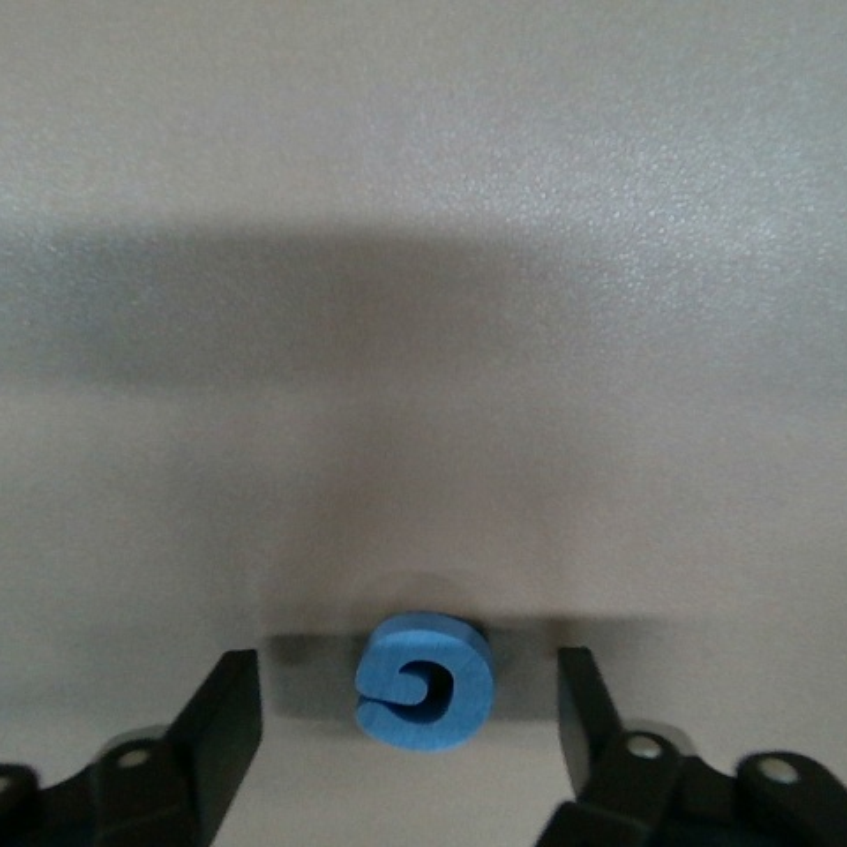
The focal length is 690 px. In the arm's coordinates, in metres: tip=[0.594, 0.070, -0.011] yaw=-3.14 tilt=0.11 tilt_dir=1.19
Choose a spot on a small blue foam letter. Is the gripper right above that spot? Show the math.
Small blue foam letter: pixel (424, 680)
Where the gripper would land: (407, 674)
Error right in the image ≈ 0.005 m
Error up in the image ≈ 0.009 m
Image right, in the arm's axes = (cos(yaw), sin(yaw)) = (cos(-3.14), sin(-3.14)) = (-1.000, -0.002)
Image up, in the arm's axes = (-sin(yaw), cos(yaw)) = (0.002, -1.000)
Move = error right × image right + error up × image up = 0.005 × (-1.000, -0.002) + 0.009 × (0.002, -1.000) = (-0.005, -0.009) m
Target = tip + move = (0.594, 0.070) + (-0.005, -0.009) = (0.589, 0.061) m
Length of the move = √((-0.005)² + (-0.009)²) = 0.010 m
Lined up (within 0.02 m)? 0.010 < 0.02, so yes
